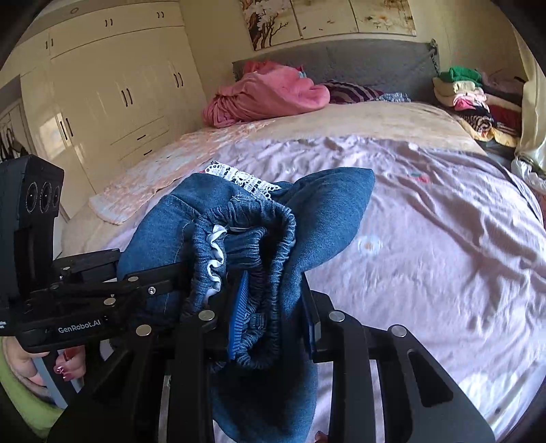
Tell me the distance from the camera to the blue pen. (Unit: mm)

I can't answer that: there isn't a blue pen in the photo.

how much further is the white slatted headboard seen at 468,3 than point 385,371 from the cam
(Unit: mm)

I can't find the white slatted headboard in this picture.

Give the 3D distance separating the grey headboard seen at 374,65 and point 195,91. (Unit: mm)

2284 mm.

